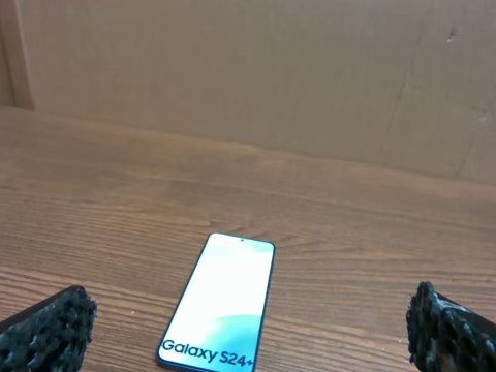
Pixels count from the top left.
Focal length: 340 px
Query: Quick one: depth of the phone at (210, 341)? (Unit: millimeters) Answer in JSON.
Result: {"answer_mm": 260}
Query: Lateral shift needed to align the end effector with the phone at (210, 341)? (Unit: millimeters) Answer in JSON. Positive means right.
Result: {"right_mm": -35}
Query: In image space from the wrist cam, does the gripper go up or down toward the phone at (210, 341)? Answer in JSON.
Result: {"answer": "down"}
